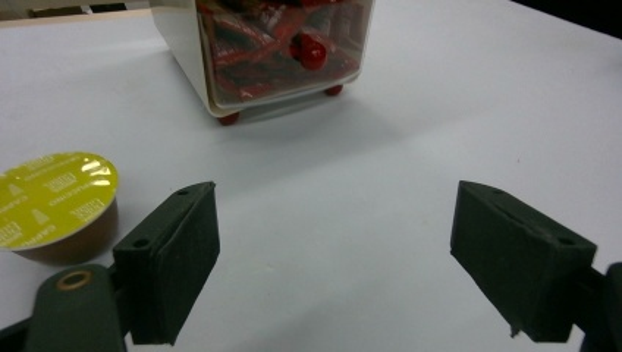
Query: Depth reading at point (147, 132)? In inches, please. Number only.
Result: 8.6
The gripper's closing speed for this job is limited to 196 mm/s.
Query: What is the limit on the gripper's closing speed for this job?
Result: The gripper's closing speed is limited to 196 mm/s.
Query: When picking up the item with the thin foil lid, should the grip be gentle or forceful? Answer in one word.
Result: Gentle
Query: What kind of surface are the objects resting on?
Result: They are resting on a smooth, white tabletop.
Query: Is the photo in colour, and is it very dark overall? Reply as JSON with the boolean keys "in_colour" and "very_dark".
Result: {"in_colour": true, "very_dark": false}
